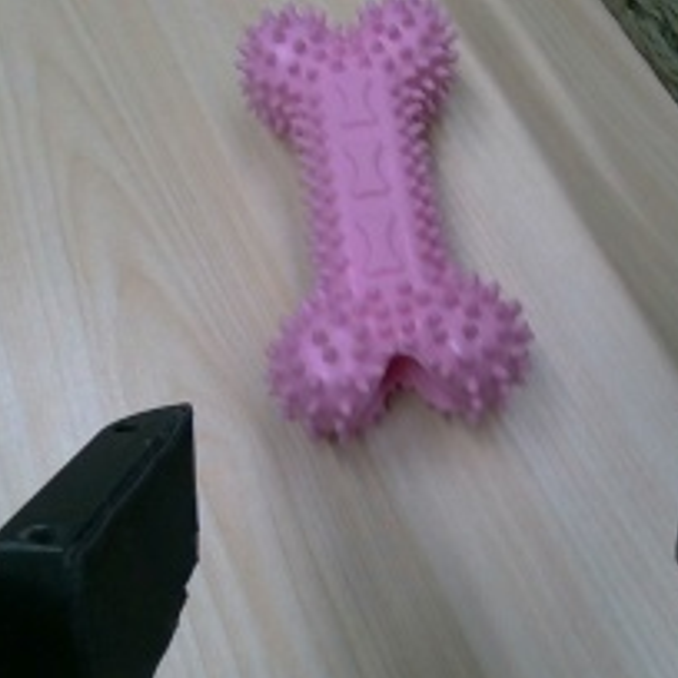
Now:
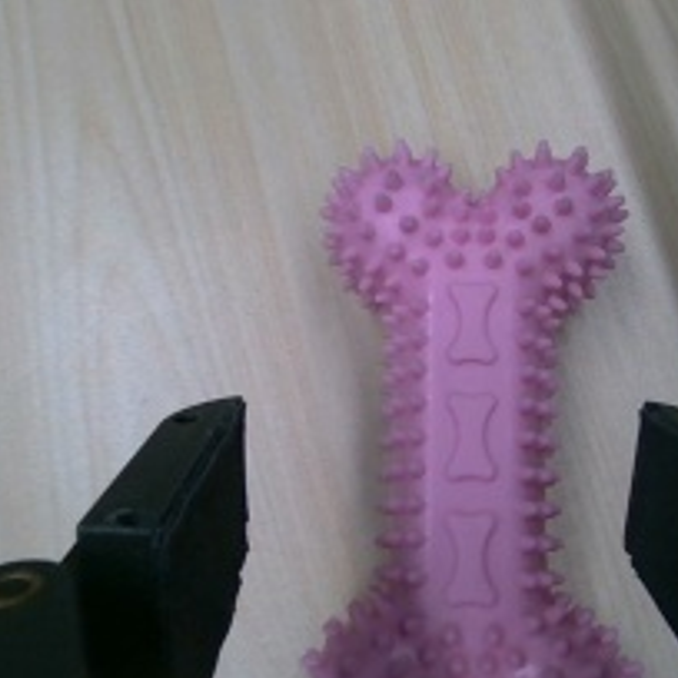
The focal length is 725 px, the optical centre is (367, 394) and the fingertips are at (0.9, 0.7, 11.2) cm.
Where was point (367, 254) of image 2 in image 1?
[272, 75]
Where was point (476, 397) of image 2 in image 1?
[366, 142]
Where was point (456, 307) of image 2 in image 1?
[342, 93]
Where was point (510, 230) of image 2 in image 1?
[372, 42]
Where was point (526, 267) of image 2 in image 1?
[389, 64]
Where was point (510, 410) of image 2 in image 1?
[394, 152]
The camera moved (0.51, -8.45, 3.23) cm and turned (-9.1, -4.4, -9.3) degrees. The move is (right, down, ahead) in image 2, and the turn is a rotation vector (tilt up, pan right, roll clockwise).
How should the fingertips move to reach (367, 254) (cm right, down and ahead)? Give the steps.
In image 1: (272, 75)
Lens distortion: small
With the camera's turn undone = (272, 75) rotated by (9.1, 4.4, 9.3) degrees = (389, -80)
Disparity in y = -80 - 254 = -334 px
Pixels from centre = -80 - 394 = -474 px
Depth = (focal length * move down - pixels from centre * move ahead) / disparity = (725 * (-8.45) - (-474) * 3.23) / (-334) = (-6126.25 - (-1531.02)) / (-334) = -4595.23 / (-334) = 13.8 cm
Right of the camera = (x - centre x) * depth / focal length = (367 - 367) * 13.8 / 725 = 0.0 cm
Down from the camera = (y - centre y) * depth / focal length = (254 - 394) * 13.8 / 725 = -2.7 cm
Offset = (right, down, depth) - fingertips = (0.0, -2.7, 13.8) - (0.9, 0.7, 11.2) = (-0.9, -3.4, 2.6) cm
Between the fingers? no
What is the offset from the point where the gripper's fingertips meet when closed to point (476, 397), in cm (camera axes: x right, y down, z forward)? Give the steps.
In image 1: (366, 142)
Lens distortion: small
With the camera's turn undone = (366, 142) rotated by (9.1, 4.4, 9.3) degrees = (477, 11)
Disparity in y = 11 - 397 = -386 px
Pixels from centre = 11 - 394 = -383 px
Depth = (focal length * move down - pixels from centre * move ahead) / disparity = (725 * (-8.45) - (-383) * 3.23) / (-386) = (-6126.25 - (-1237.09)) / (-386) = -4889.16 / (-386) = 12.7 cm
Right of the camera = (x - centre x) * depth / focal length = (476 - 367) * 12.7 / 725 = 1.9 cm
Down from the camera = (y - centre y) * depth / focal length = (397 - 394) * 12.7 / 725 = 0.1 cm
Offset = (right, down, depth) - fingertips = (1.9, 0.1, 12.7) - (0.9, 0.7, 11.2) = (1.0, -0.6, 1.5) cm
Between the fingers? no
